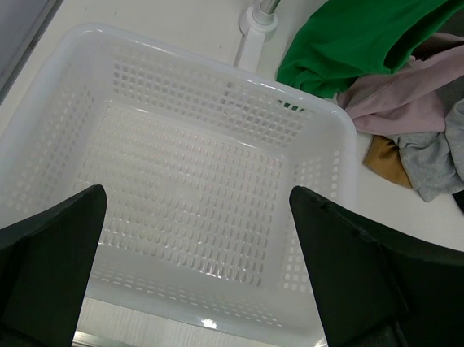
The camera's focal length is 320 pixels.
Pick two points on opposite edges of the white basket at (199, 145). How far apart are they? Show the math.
Physical size ≈ 25.9 cm
Edges: (132, 308), (214, 62)
Apparent size = sqrt((214 - 132)^2 + (308 - 62)^2) = 259 px
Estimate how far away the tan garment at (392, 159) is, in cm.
48.5
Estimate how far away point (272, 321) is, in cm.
29.9
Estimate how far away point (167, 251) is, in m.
0.379
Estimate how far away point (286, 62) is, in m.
0.499
